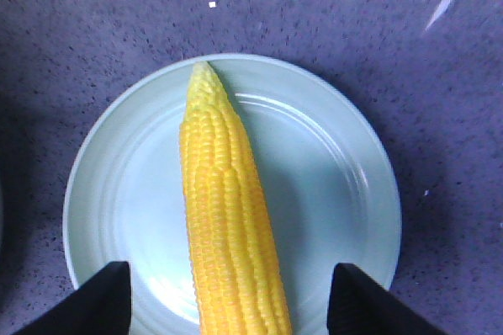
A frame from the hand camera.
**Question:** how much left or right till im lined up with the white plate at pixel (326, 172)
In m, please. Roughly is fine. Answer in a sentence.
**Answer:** The TCP must translate sideways to align with the white plate at pixel (326, 172), by 0.06 m right.

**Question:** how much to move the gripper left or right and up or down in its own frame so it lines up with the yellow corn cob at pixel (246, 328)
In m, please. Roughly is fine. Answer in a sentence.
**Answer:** In the gripper's frame, pointing the fingers straight at the yellow corn cob at pixel (246, 328) calls for a shift of 0.01 m right and 0.07 m down.

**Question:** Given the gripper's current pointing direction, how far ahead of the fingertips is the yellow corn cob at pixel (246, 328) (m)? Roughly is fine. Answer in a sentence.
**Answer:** The forward distance from the fingertips along the approach axis to the yellow corn cob at pixel (246, 328) is 0.07 m.

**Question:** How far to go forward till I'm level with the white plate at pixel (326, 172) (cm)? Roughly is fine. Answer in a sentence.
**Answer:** Depth-wise, along the approach, the white plate at pixel (326, 172) lies in front of the fingers by 14 cm.

